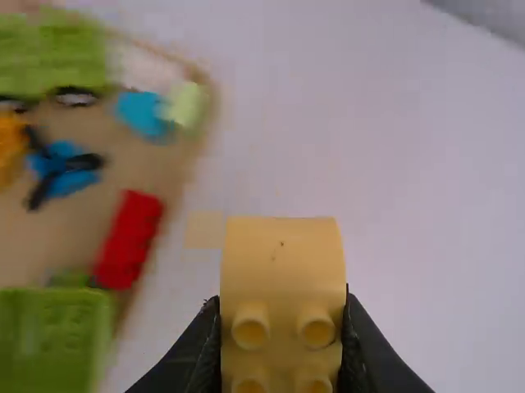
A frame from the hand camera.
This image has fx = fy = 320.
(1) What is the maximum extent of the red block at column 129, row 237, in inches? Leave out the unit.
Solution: 2.7
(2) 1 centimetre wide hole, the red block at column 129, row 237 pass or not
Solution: nope
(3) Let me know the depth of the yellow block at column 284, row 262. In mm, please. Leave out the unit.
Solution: 81
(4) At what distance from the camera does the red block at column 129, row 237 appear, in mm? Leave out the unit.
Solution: 219
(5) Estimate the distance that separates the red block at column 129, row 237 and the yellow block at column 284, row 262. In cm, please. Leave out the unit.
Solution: 17.1
